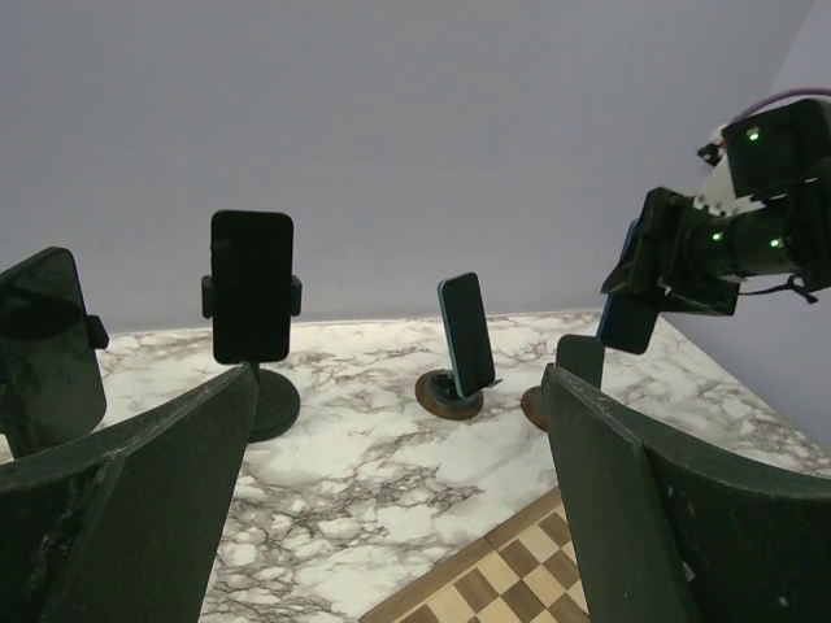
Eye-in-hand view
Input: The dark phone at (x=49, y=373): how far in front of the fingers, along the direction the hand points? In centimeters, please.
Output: 10.0 centimeters
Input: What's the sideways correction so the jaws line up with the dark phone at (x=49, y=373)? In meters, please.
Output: 0.232 meters to the left
